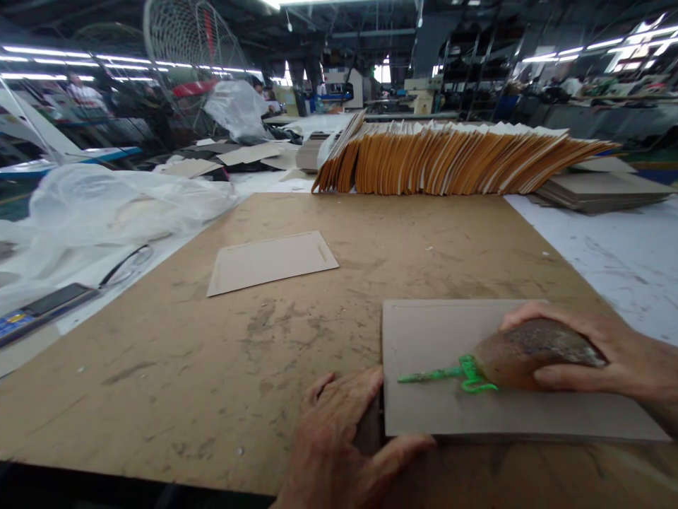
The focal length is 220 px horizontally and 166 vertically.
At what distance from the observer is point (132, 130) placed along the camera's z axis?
402.6cm

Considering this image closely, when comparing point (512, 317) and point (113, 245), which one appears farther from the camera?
point (113, 245)

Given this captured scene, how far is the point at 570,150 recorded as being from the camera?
445mm

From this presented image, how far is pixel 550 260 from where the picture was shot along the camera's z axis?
35.5 centimetres

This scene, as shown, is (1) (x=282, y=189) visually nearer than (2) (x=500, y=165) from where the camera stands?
No

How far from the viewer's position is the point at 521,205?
52.3 cm

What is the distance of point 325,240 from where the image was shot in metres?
0.478

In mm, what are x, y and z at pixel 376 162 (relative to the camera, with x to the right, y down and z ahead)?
(101, -318, 561)

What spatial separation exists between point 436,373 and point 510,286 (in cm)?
23.1

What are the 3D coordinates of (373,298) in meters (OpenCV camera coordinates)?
(0.054, 0.090, 0.340)

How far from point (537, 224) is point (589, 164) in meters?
0.406

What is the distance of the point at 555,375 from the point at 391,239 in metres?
0.353

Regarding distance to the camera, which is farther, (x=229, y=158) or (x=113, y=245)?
(x=229, y=158)

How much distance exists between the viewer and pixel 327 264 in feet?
1.348

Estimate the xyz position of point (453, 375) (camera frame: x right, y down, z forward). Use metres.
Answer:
(0.105, 0.146, 0.192)

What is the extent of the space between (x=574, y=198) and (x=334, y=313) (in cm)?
61.9

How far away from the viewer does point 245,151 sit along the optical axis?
99.7cm

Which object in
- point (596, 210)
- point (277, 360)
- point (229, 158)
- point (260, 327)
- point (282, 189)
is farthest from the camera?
point (229, 158)

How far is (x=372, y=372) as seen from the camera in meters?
0.224

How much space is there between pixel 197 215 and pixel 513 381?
625mm

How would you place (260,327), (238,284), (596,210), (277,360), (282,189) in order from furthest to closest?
(282,189) > (596,210) > (238,284) > (260,327) > (277,360)

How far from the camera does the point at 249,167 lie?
94.4 cm

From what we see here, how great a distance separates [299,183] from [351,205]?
0.901 feet
